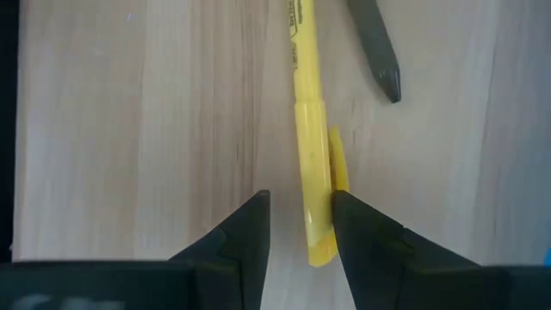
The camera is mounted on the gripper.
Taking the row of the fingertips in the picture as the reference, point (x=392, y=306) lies below it.
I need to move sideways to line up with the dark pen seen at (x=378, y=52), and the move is 2.8cm right.
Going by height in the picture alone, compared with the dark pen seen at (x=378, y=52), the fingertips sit lower.
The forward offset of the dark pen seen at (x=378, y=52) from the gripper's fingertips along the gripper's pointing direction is 1.2cm.
